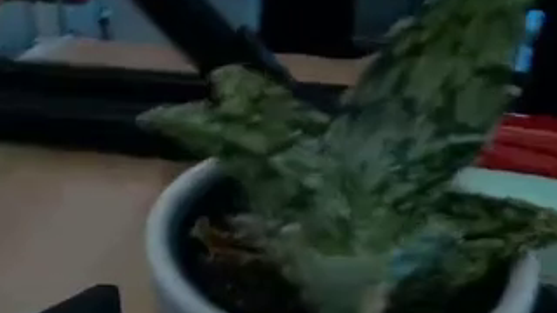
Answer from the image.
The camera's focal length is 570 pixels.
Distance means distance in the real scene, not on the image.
Q1. What is the Euclidean distance between the point at x=423, y=152 and the point at x=315, y=59?
A1. around 33.2 centimetres

Q2. How far is the point at x=18, y=63 to the point at x=86, y=253?
A2. around 16.1 centimetres

Q3. How far away from the viewer does the point at x=86, y=253 sit?
A3. around 20.2 centimetres

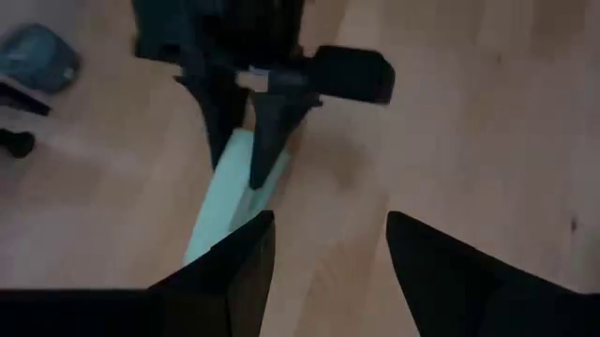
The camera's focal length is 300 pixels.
Q4. What is the Euclidean distance between the point at x=421, y=154 and the point at x=54, y=188?
A4. around 34.8 centimetres

Q5. How far is the point at x=445, y=87 to the point at x=323, y=300?
A5. around 21.7 centimetres

Q6. How far away from the viewer does the point at x=464, y=198 sit?
A6. around 24.8 centimetres

